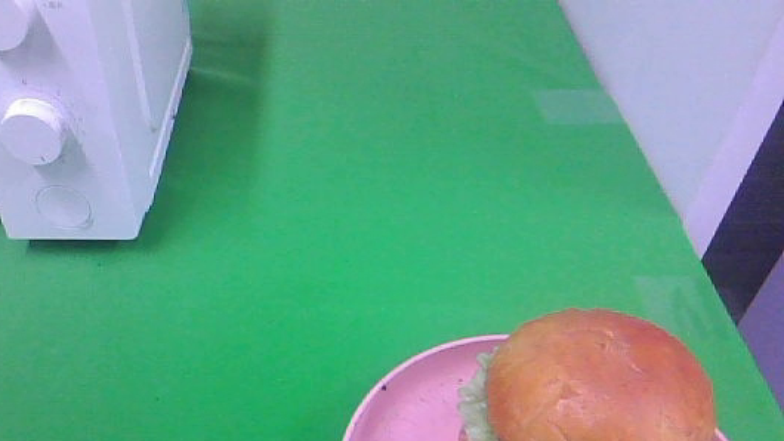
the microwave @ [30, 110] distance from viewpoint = 17 inches.
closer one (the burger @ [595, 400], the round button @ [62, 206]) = The burger.
